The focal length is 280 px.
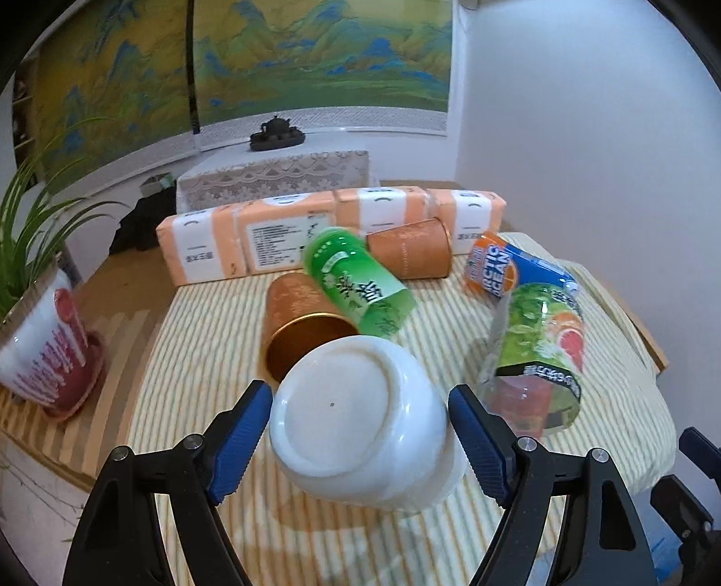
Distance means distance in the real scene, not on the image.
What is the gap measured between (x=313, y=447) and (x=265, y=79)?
5.632ft

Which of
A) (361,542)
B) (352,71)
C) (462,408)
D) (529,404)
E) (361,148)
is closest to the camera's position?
(462,408)

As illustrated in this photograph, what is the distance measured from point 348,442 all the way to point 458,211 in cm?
31.1

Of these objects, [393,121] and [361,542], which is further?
[393,121]

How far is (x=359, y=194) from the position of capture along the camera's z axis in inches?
12.28

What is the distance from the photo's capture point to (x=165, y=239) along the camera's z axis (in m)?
0.280

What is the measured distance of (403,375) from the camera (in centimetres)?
9.7

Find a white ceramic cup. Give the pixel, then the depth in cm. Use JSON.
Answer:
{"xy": [359, 422], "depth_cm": 9.3}

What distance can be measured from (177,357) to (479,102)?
1.760 meters

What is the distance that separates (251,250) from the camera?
1.026 ft

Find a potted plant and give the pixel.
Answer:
(40, 326)

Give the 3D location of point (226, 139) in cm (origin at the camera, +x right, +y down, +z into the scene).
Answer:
(-77.5, -90.6, 132.5)

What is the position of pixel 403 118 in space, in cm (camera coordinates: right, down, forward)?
(25.6, -105.3, 143.9)

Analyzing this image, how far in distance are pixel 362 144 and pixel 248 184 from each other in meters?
0.475

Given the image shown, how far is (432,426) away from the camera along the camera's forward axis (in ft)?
0.301

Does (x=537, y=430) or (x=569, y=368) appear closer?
(x=569, y=368)

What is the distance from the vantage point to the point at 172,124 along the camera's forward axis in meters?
1.148

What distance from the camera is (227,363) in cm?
23.1

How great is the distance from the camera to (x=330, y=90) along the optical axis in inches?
50.09
